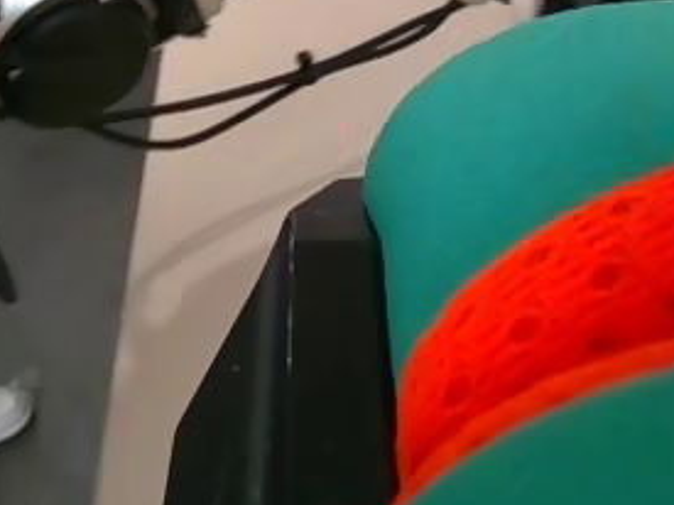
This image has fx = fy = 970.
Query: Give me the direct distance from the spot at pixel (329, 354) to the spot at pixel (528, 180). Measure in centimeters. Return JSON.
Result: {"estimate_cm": 1.8}
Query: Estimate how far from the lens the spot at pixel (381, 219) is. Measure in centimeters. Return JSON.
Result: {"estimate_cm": 7.8}
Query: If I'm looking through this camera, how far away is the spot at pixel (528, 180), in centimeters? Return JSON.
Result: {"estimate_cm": 6.9}
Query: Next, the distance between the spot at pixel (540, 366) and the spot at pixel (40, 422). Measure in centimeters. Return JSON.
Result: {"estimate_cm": 111.1}
